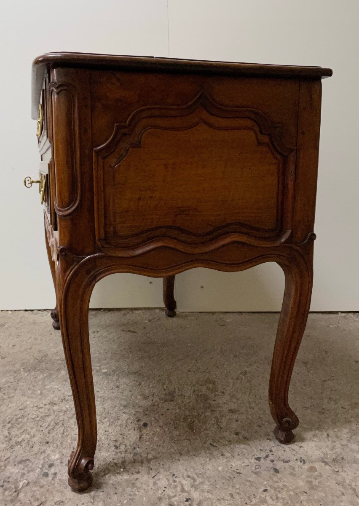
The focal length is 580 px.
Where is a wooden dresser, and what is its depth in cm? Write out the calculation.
Pixel: (172, 192)
Edge pixels: (88, 486), (197, 61)
Size in the image = sqrt((197 - 88)^2 + (486 - 61)^2) = 439 px
True size ≈ 84.3 cm
Depth = focal length * true size / size in the image = 580 * 84.3 / 439 = 111.4 cm
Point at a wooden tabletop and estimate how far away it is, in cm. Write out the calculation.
Pixel: (162, 66)
Edge pixels: (33, 66), (330, 68)
Size in the image = sqrt((330 - 33)^2 + (68 - 66)^2) = 297 px
True size ≈ 54.1 cm
Depth = focal length * true size / size in the image = 580 * 54.1 / 297 = 105.6 cm
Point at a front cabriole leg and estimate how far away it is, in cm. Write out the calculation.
Pixel: (80, 369)
Edge pixels: (76, 265), (84, 488)
Size in the image = sqrt((84 - 76)^2 + (488 - 265)^2) = 223 px
True size ≈ 43.5 cm
Depth = focal length * true size / size in the image = 580 * 43.5 / 223 = 113.1 cm
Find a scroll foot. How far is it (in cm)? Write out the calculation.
Pixel: (81, 474)
Edge pixels: (78, 491), (83, 457)
Size in the image = sqrt((83 - 78)^2 + (491 - 457)^2) = 34 px
True size ≈ 6.7 cm
Depth = focal length * true size / size in the image = 580 * 6.7 / 34 = 114.3 cm
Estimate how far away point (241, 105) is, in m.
1.111
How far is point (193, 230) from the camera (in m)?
1.140
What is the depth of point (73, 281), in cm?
110.3
